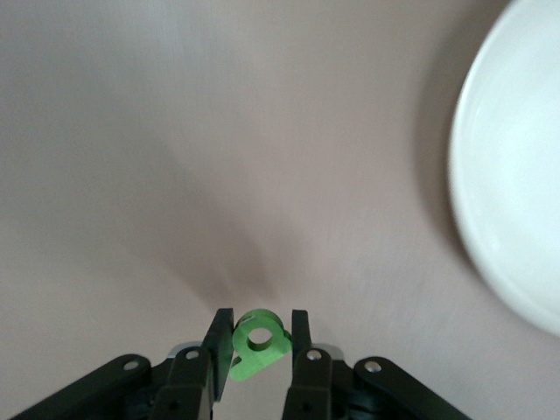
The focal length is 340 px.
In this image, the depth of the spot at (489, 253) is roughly 7.1in.
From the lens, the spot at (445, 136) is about 7.4in away.
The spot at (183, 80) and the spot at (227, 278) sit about 4.4in from each other.
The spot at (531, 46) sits 6.8in from the camera.
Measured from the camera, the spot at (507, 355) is 8.0in away.
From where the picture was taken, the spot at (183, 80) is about 7.2in away.
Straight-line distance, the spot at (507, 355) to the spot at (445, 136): 5.4in.
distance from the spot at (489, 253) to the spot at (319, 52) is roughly 5.5in
